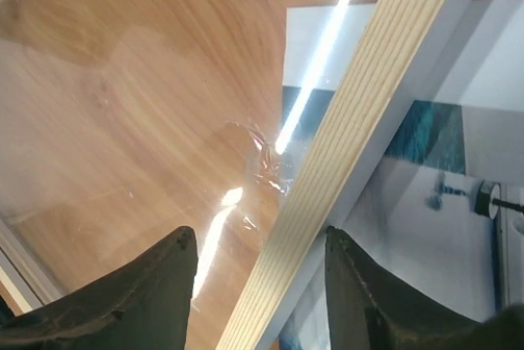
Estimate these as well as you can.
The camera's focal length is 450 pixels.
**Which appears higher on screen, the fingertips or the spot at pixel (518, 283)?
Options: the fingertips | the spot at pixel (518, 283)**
the fingertips

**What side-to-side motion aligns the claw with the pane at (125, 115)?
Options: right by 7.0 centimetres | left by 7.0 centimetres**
left by 7.0 centimetres

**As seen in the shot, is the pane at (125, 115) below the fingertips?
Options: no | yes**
no

